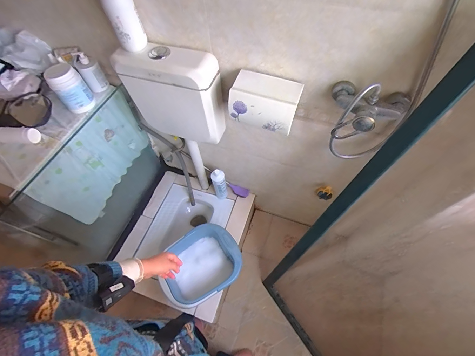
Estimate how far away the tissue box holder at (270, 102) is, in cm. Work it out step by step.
Edges: (228, 90), (296, 110)
Physical size: about 22.2 cm
Size in the image = sqrt((296 - 228)^2 + (110 - 90)^2) = 71 px
Focal length: about 240 px
Depth = focal length * physical size / size in the image = 240 * 22.2 / 71 = 75.0 cm
